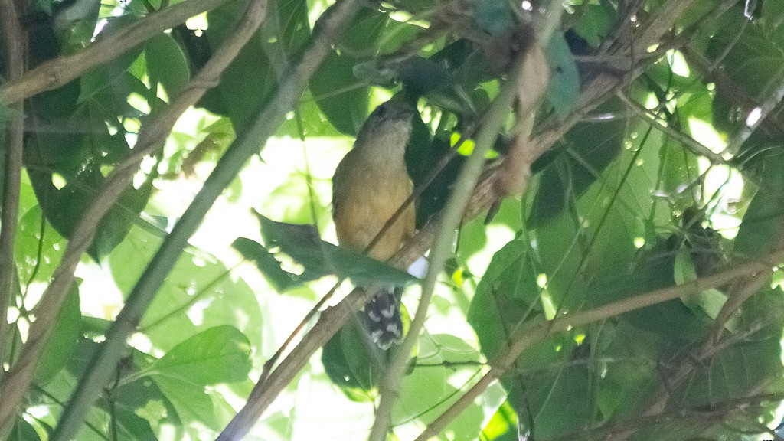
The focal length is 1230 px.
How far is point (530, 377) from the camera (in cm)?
76.9
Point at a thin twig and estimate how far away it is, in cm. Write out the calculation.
Pixel: (671, 130)
Opposite edges: (615, 94), (723, 163)
Span in pixels = √((723 − 615)² + (163 − 94)²) = 128 px
Actual span ≈ 7.5 cm
Depth = focal length × actual span / span in pixels = 1230 × 7.5 / 128 = 72.1 cm
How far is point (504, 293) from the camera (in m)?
0.773
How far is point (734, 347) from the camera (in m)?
0.760
